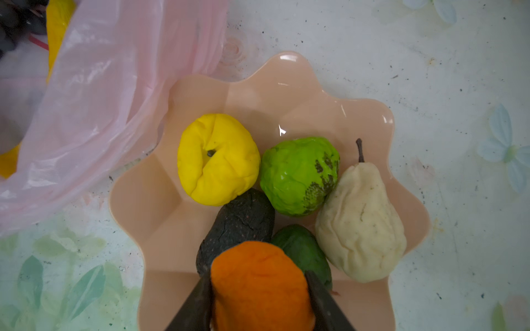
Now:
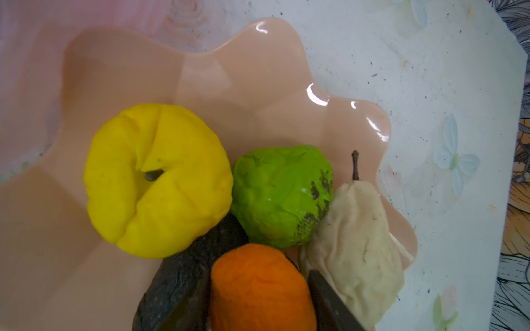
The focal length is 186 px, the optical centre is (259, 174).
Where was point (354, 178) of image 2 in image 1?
[359, 161]
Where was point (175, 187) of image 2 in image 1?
[223, 158]
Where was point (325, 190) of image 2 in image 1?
[328, 166]
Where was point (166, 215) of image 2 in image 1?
[218, 174]
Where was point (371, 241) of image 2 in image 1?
[368, 205]
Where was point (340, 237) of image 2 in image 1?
[343, 204]
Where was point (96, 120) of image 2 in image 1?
[180, 128]
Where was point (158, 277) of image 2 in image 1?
[212, 227]
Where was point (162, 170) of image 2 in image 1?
[216, 150]
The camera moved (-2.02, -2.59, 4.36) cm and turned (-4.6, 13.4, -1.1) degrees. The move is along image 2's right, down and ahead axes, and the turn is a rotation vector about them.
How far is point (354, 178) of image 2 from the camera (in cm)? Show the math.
Match in image 1: (359, 161)
Lens distortion: small
Corrected for the turn = (359, 161) rotated by (4.6, -13.4, 1.1) degrees = (309, 149)
Disparity in x = 309 - 354 = -45 px
Pixels from centre = 309 - 259 = 50 px
Depth = (focal length · move right - pixels from centre · move ahead) / disparity = (186 · (-2.02) - 50 · 4.36) / (-45) = (-375.72 - 218) / (-45) = -593.72 / (-45) = 13.2 cm
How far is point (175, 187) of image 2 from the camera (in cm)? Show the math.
Match in image 1: (223, 158)
Lens distortion: small
Corrected for the turn = (223, 158) rotated by (4.6, -13.4, 1.1) degrees = (175, 140)
Disparity in y = 140 - 187 = -47 px
Pixels from centre = 140 - 174 = -34 px
Depth = (focal length · move down - pixels from centre · move ahead) / disparity = (186 · (-2.59) - (-34) · 4.36) / (-47) = (-481.74 - (-148.24)) / (-47) = -333.5 / (-47) = 7.1 cm
